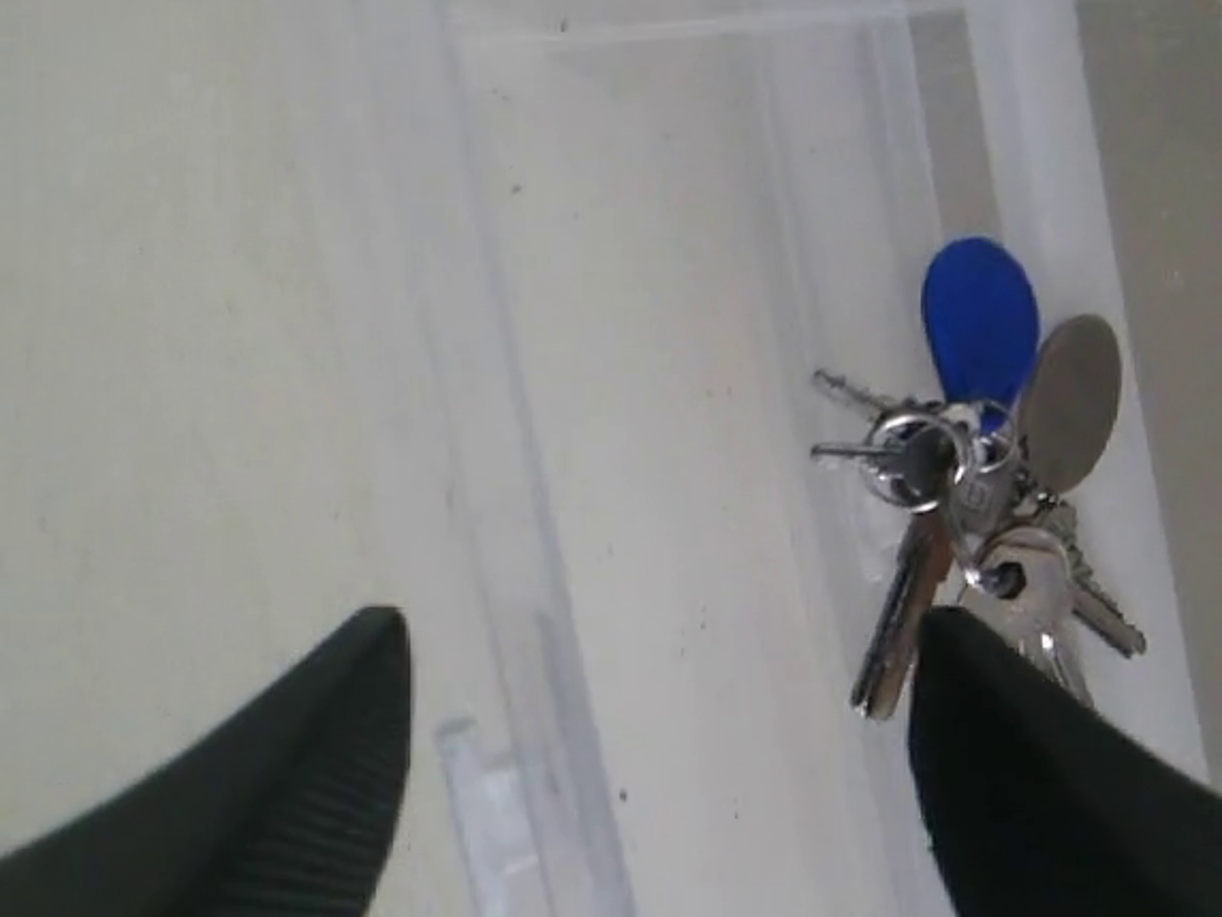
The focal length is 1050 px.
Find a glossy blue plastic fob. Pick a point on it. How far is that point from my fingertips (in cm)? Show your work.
Where the fingertips would meet: at (675, 674), depth ≈ 12.0 cm
Glossy blue plastic fob: at (981, 315), depth ≈ 21.7 cm
Ahead = object depth - fingertip depth = 21.7 - 12.0 = 9.7 cm
Right of the fingertips ≈ 6.2 cm
Down from the fingertips ≈ -4.8 cm
Straight-line distance = √(ahead² + right² + down²) = √(9.7² + 6.2² + (-4.8)²) = 12.5 cm
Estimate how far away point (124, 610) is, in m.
0.22
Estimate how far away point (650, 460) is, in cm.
27.9
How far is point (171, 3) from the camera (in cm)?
22.9
